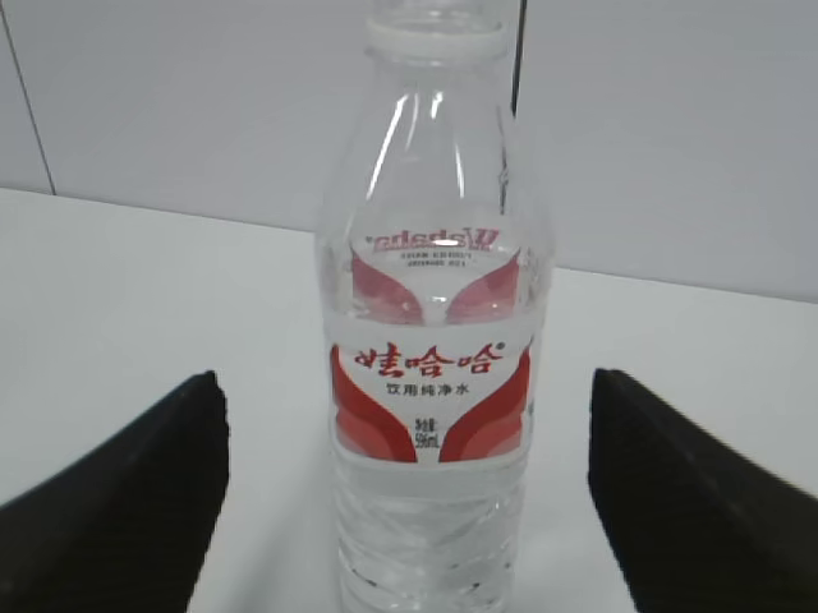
- Before approaching the bottle, how far must I move horizontally and vertically to be lined up? Measure in millimeters. Roughly is fine.
= 8 right, 20 up
- How deep is the bottle relative to the fingertips, in the gripper's pointing direction? Measure in millimeters. Roughly is fine. Digits only.
= 39
